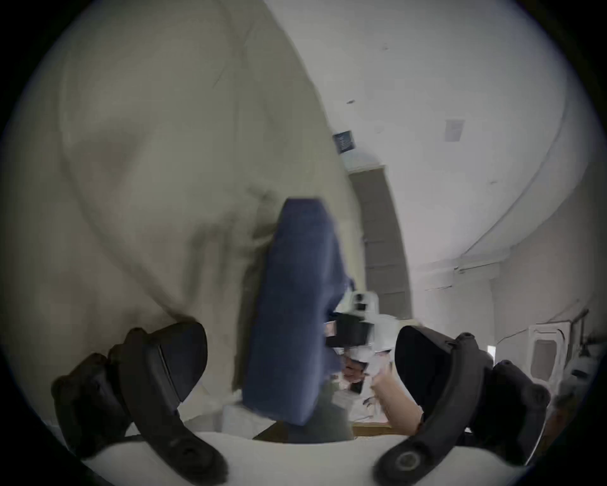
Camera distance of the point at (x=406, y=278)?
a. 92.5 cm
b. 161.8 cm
a
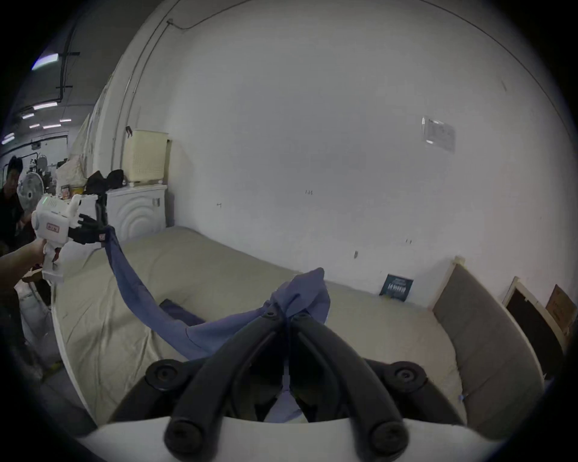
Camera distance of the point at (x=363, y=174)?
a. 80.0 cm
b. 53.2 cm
a
